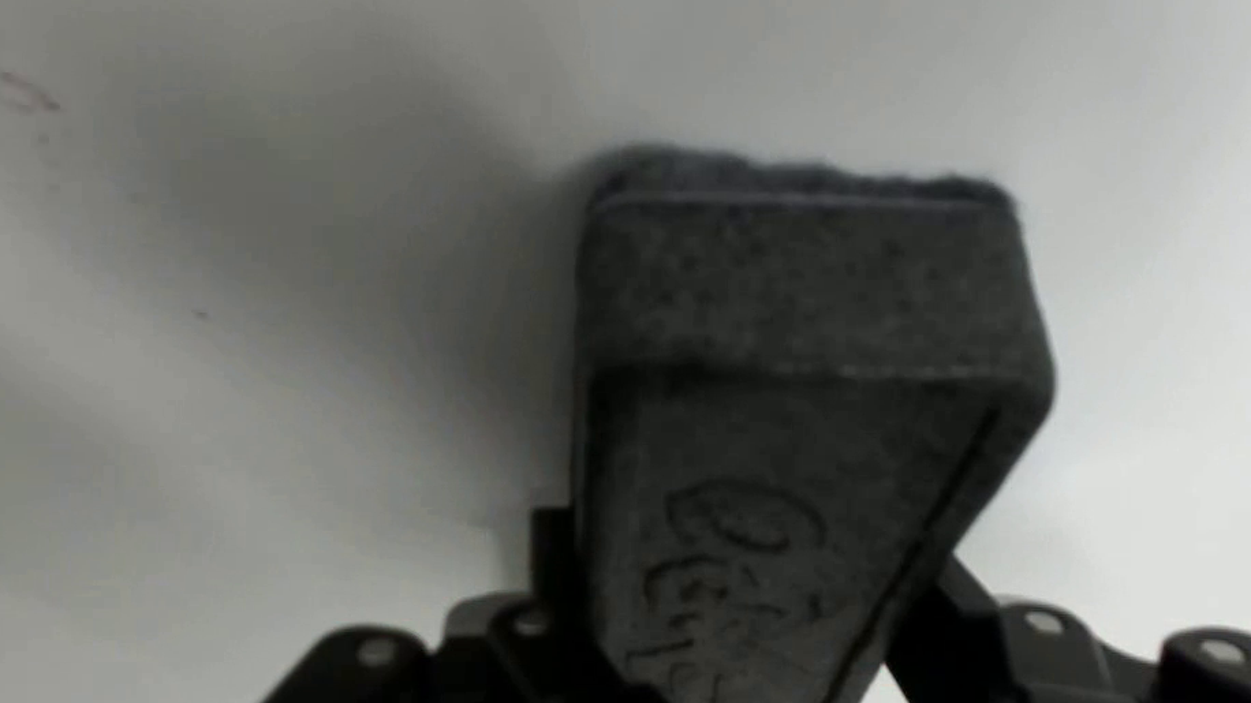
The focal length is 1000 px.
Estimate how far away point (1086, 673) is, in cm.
11.4
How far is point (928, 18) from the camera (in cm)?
9.9
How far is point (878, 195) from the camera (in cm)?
11.5
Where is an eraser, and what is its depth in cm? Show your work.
Position in the image: (817, 290)
Edge pixels: (573, 460), (1010, 471)
Size in pixels = √((1010 - 573)² + (471 - 460)²) = 437 px
Physical size ≈ 4.7 cm
Depth = focal length · physical size / size in pixels = 1000 · 4.7 / 437 = 10.8 cm
